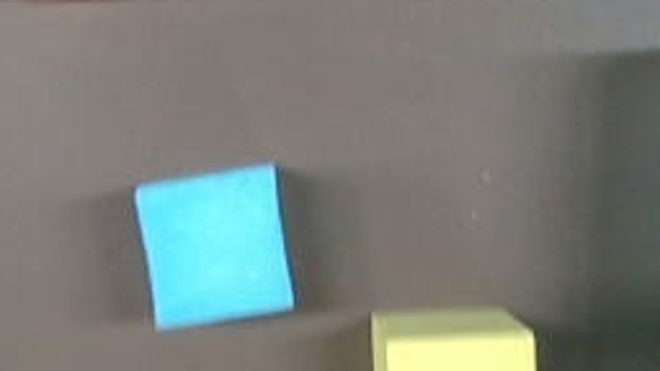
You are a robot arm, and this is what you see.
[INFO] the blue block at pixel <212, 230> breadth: 6 centimeters
